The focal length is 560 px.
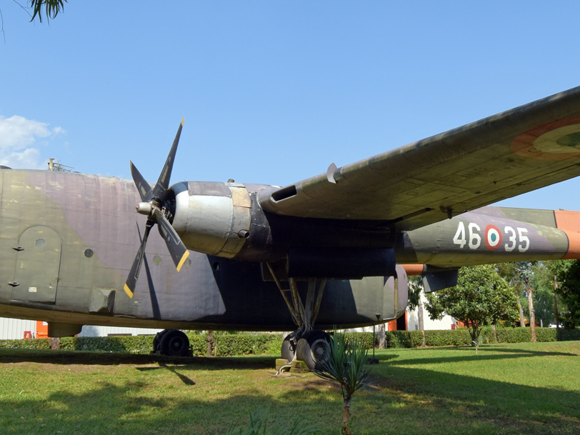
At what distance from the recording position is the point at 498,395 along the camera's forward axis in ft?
37.6

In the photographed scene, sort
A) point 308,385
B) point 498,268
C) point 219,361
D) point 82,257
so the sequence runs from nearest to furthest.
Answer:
point 308,385, point 82,257, point 219,361, point 498,268

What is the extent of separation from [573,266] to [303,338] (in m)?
13.9

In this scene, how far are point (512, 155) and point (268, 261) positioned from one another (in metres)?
5.87

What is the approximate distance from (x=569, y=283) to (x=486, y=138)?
16173 mm

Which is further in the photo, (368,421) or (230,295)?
(230,295)

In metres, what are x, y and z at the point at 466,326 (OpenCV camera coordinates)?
(15.31, 9.39, 47.40)

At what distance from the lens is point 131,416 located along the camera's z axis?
8.81 metres

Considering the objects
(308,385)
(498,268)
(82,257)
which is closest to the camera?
(308,385)

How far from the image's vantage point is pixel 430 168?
33.0ft

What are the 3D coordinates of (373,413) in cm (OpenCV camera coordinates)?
(139, 326, 916)

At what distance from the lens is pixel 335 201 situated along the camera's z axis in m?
11.5

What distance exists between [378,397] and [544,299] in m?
72.4

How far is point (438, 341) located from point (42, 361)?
111 ft

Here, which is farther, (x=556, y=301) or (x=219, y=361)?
(x=556, y=301)

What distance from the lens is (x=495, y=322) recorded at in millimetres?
43283

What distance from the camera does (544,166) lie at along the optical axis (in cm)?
1004

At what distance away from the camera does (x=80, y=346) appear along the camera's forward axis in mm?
28342

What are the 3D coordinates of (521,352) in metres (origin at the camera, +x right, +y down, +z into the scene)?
(10.67, 6.23, 25.10)

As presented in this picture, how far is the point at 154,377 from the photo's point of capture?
41.1 feet

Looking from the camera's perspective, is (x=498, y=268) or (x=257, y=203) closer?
(x=257, y=203)

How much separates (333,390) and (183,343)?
25.5ft

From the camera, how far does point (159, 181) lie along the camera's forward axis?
1276 centimetres
